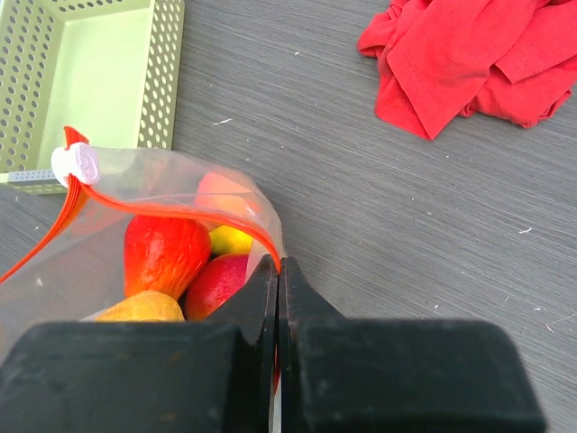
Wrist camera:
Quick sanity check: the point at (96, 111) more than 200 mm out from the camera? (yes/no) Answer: Yes
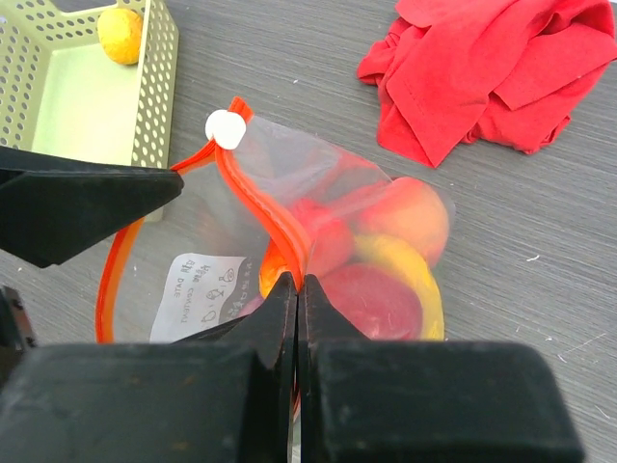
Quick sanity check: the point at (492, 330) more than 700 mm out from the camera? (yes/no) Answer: No
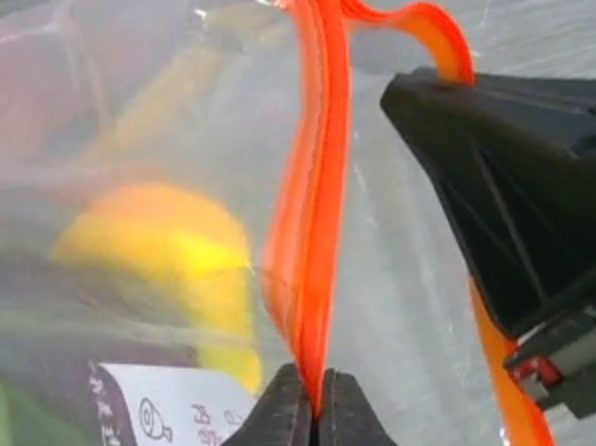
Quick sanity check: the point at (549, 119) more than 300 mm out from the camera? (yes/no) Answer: No
